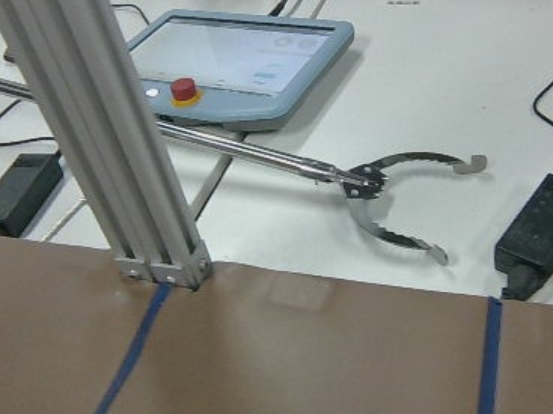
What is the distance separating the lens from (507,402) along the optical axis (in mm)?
415

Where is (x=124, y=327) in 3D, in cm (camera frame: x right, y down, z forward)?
(-10.9, 8.6, 52.0)

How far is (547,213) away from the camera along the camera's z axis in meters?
0.582

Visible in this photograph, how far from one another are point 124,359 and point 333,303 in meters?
0.149

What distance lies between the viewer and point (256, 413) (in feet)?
1.468

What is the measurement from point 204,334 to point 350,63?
1.566 feet

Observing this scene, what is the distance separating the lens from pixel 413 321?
1.545ft

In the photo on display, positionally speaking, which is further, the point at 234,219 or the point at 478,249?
the point at 234,219

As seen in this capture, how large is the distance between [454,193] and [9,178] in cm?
46.4

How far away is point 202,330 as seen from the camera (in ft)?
1.647

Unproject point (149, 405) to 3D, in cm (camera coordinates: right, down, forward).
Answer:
(-8.1, 12.8, 46.8)

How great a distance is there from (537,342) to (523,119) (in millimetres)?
350

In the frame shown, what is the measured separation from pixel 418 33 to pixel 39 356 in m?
0.608

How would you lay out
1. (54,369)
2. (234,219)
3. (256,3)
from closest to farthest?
(54,369) < (234,219) < (256,3)

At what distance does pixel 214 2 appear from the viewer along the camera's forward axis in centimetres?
105.6

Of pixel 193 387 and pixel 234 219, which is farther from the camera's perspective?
pixel 234 219

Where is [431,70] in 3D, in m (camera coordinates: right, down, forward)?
(0.186, -0.165, 0.823)

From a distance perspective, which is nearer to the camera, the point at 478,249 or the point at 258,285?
the point at 258,285

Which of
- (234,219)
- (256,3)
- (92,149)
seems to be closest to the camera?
(92,149)

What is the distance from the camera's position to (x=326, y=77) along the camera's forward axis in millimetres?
856

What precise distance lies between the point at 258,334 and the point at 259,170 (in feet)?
0.931

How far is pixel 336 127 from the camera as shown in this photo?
0.775 metres

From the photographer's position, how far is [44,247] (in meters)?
0.600
